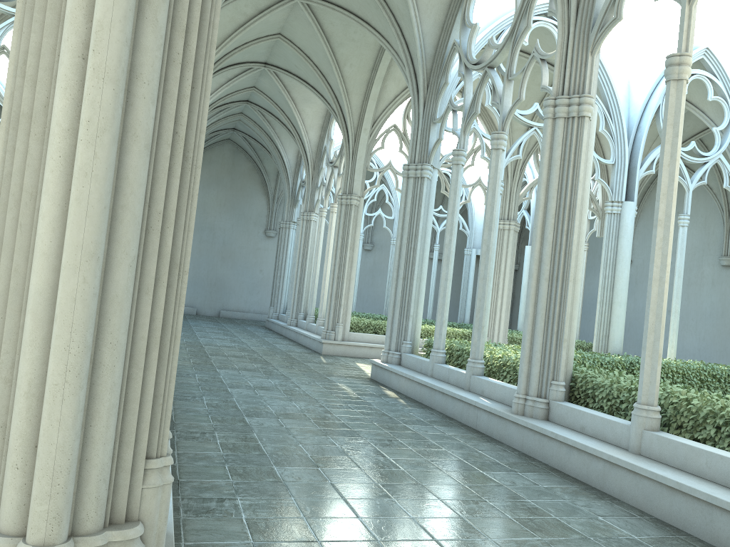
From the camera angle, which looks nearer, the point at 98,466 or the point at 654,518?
the point at 98,466

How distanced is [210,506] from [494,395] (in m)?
4.84

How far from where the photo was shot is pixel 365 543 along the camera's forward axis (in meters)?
3.86

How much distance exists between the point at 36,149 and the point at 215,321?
22505 millimetres

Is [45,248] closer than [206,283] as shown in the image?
Yes

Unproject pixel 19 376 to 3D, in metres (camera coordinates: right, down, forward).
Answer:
(-1.15, 0.34, 2.11)

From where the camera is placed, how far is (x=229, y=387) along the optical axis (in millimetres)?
9088

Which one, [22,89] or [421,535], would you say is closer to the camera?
[22,89]

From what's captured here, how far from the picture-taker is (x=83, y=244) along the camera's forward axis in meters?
2.06

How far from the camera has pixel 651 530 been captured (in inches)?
186

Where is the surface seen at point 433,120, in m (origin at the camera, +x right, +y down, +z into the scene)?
(1.25, -2.83, 11.64)

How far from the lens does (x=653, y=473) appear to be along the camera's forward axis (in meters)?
5.08

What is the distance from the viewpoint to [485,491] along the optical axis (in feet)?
17.2

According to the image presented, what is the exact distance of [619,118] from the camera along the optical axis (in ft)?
42.9

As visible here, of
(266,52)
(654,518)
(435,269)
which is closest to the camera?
(654,518)

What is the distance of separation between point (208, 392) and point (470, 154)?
11259 mm

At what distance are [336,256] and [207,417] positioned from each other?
372 inches

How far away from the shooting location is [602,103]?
13024 mm

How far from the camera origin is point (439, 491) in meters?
5.11

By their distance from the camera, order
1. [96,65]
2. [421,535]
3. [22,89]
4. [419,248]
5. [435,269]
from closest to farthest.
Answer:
[96,65], [22,89], [421,535], [419,248], [435,269]

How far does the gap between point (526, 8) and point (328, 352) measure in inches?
373

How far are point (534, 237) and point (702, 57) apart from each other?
9481 millimetres

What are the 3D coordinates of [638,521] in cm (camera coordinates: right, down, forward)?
(212, 193, 491)
